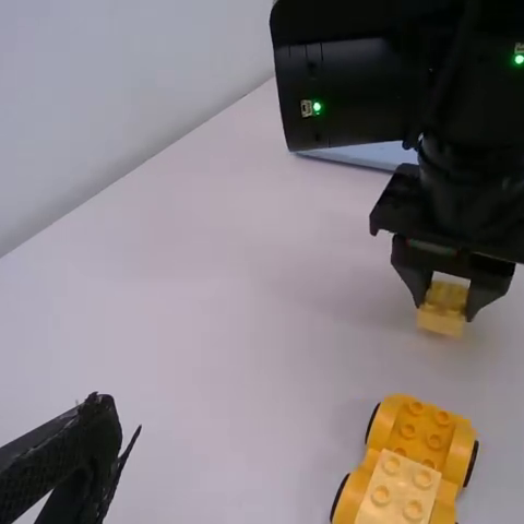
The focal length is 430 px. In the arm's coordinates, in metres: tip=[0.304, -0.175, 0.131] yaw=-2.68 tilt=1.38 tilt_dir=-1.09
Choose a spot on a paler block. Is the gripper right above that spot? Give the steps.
Paler block: pixel (400, 489)
Where the gripper would land: below the picture
Error right in the picture ≈ 0.025 m
Error up in the picture ≈ 0.043 m
Picture right, in the arm's axes = (cos(yaw), sin(yaw)) = (cos(-2.68), sin(-2.68)) = (-0.895, -0.445)
Picture up, in the arm's axes = (-sin(yaw), cos(yaw)) = (0.445, -0.895)
Move = error right × picture right + error up × picture up = 0.025 × (-0.895, -0.445) + 0.043 × (0.445, -0.895) = (-0.003, -0.050) m
Goal = tip + move = (0.304, -0.175) + (-0.003, -0.050) = (0.301, -0.225) m
Distance to move = √((-0.003)² + (-0.050)²) = 0.050 m
Lined up (within 0.02 m)? 0.050 ≥ 0.02, so no
